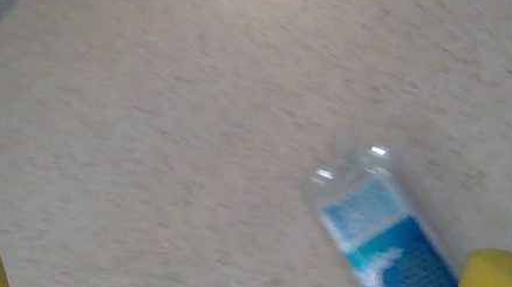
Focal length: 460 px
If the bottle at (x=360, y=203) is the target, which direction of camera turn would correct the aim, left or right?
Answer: right
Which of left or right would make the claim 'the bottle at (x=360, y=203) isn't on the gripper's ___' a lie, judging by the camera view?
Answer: right
